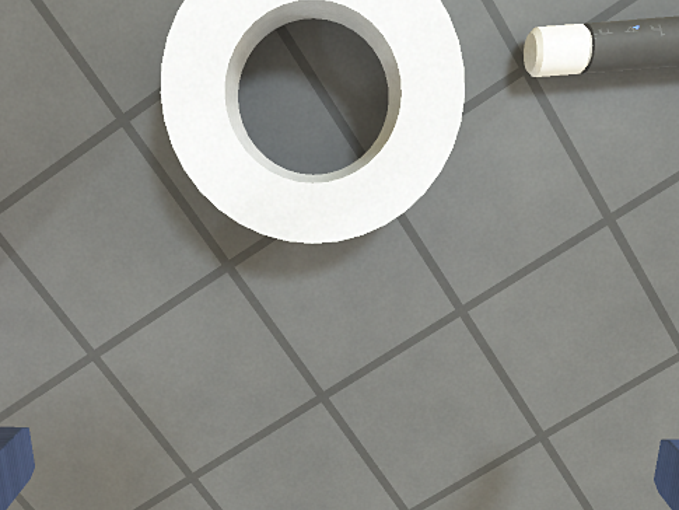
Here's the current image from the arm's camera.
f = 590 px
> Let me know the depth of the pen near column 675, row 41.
Close to 116 millimeters.
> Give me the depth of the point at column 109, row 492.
It's roughly 143 millimeters from the lens.
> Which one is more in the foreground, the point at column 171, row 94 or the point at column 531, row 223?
Pretty sure it's the point at column 171, row 94.
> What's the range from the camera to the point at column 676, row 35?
It's about 116 millimeters away.
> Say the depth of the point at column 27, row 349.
134 millimeters or so.
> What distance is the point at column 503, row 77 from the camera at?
Roughly 125 millimeters.
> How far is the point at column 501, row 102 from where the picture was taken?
127 millimeters, roughly.
